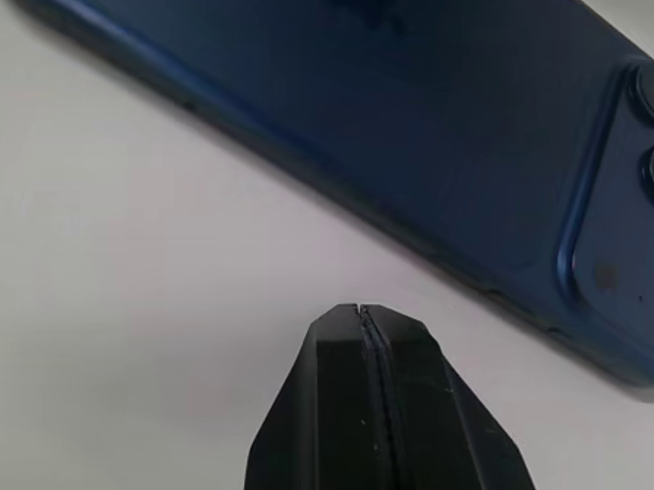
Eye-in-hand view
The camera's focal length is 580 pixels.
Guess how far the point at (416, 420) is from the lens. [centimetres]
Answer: That's 6.3 centimetres.
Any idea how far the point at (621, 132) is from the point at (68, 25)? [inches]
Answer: I'd say 4.9 inches.
